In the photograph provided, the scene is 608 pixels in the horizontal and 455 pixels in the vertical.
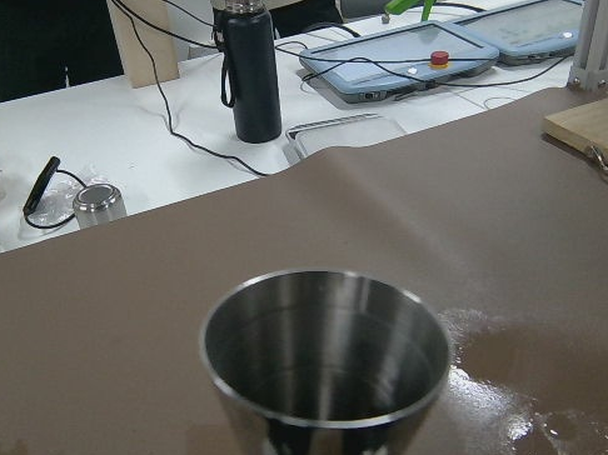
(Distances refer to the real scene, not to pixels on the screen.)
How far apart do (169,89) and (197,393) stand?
2.617 feet

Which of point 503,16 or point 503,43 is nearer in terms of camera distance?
point 503,43

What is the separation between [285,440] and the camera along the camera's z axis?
0.535ft

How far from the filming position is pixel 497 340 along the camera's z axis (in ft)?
1.280

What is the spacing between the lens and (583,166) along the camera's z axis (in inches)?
21.83

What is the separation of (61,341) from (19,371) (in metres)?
0.034

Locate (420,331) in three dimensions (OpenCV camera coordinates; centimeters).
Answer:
(3.8, 3.4, 19.3)

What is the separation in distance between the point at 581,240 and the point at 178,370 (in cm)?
32.2

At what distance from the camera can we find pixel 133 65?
3.433 ft

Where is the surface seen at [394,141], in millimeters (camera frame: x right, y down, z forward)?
(95, -90, 615)

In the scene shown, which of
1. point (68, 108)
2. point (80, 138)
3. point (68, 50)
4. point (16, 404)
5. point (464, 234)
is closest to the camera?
point (16, 404)

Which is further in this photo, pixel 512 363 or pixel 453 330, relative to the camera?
pixel 453 330

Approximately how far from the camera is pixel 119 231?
1.686 ft

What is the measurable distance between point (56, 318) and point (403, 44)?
839 mm

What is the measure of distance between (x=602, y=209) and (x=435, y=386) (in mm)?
391

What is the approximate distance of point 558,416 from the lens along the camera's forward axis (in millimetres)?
342

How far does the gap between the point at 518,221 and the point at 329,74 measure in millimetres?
570

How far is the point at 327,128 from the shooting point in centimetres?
80.1

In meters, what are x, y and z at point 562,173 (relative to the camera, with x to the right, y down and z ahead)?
(0.237, -0.050, 0.549)

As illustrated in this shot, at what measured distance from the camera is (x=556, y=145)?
1.933 feet

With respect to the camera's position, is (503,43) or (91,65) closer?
(503,43)

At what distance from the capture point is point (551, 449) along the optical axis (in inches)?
12.83

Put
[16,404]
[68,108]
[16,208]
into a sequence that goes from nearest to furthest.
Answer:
[16,404]
[16,208]
[68,108]
